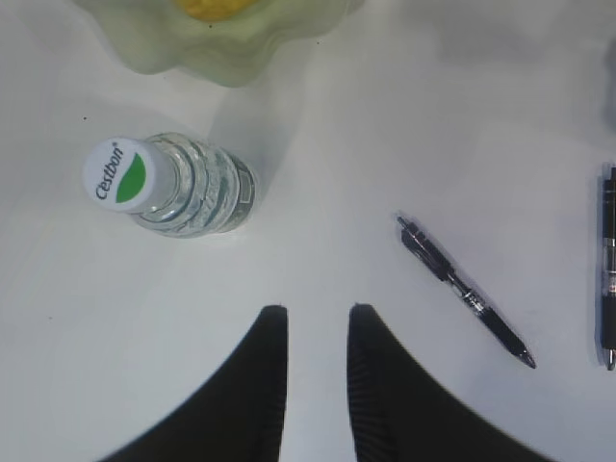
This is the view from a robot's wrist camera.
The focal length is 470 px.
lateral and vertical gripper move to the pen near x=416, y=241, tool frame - 3.0 inches right, 2.9 inches down
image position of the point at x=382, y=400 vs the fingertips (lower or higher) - lower
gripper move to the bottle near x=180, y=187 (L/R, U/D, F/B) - 2.4 inches left, 0.3 inches up, 4.2 inches forward
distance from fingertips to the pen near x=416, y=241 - 9.8 inches
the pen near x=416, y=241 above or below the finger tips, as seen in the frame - above
